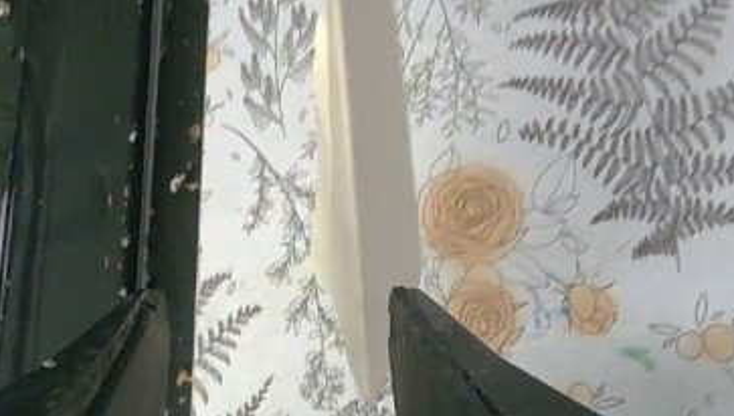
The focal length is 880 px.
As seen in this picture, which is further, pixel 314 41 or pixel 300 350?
pixel 314 41

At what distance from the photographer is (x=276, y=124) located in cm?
37.6

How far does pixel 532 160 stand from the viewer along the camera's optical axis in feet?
1.146

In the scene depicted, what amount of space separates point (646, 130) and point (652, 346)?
3.25 inches

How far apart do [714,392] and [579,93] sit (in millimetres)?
122

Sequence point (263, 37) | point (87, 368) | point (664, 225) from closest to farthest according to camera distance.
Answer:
point (87, 368) → point (664, 225) → point (263, 37)

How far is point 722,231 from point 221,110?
207 millimetres

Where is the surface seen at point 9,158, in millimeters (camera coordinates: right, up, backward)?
(-167, 23, -393)

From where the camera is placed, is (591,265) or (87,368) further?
(591,265)

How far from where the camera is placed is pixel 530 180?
0.347 metres

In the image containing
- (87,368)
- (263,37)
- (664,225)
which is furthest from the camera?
(263,37)

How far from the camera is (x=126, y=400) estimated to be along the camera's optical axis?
0.116 metres

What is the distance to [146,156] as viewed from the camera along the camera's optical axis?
390mm

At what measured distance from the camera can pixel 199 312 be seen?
0.357 meters

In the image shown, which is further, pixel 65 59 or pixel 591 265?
pixel 65 59

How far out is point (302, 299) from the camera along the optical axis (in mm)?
350

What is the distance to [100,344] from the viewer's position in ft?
0.372

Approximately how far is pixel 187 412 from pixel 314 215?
9.9 cm

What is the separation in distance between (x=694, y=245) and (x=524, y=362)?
0.074 metres

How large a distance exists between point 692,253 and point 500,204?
0.070 metres

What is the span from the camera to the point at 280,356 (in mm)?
345

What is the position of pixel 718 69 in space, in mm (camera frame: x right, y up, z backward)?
(133, 53, -346)

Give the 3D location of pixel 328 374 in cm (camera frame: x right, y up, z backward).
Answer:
(-1.6, -6.4, -33.9)
